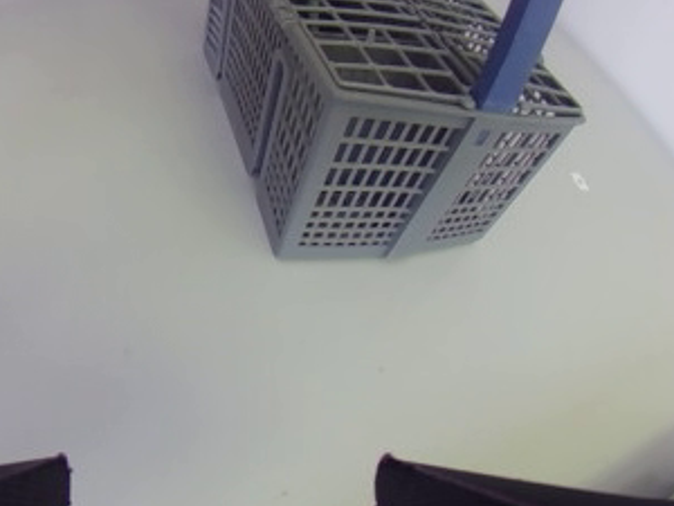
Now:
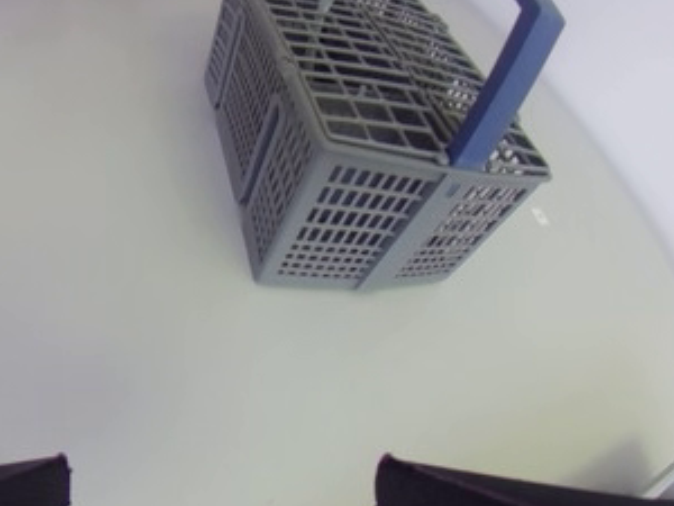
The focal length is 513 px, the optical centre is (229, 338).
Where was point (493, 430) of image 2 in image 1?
[536, 412]
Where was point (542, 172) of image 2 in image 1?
[575, 113]
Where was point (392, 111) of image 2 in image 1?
[406, 55]
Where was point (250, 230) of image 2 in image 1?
[265, 202]
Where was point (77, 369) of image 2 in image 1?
[78, 354]
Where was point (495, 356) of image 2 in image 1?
[538, 330]
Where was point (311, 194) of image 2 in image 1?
[326, 153]
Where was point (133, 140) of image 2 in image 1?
[141, 113]
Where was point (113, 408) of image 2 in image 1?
[116, 394]
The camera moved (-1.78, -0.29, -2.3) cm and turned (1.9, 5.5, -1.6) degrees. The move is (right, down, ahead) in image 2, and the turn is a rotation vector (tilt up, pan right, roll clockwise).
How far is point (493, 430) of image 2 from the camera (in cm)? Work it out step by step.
In image 1: (536, 412)
Lens distortion: too large to triangulate
Depth by eye ≈ 29.2 cm
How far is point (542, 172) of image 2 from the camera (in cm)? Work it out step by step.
In image 1: (575, 113)
Lens distortion: too large to triangulate
Depth by eye ≈ 22.9 cm
